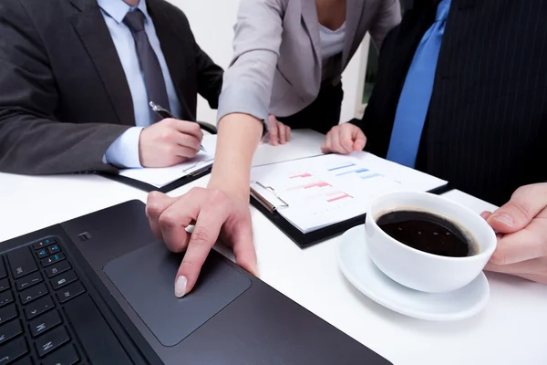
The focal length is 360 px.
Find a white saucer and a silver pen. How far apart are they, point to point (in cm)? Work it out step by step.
White saucer: at (406, 295), depth ≈ 31.3 cm
Silver pen: at (166, 115), depth ≈ 66.9 cm
Gap across the image ≈ 38.5 cm
Depth gap = 66.9 − 31.3 = 35.6 cm
Straight-line distance = √(gap across the image² + depth gap²) = √(38.5² + 35.6²) = 52.4 cm
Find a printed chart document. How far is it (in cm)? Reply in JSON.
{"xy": [333, 187], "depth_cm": 49.2}
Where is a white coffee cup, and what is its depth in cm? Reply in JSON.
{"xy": [422, 261], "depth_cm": 28.3}
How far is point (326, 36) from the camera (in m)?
0.758
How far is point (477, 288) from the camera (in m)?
0.318
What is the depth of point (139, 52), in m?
0.803
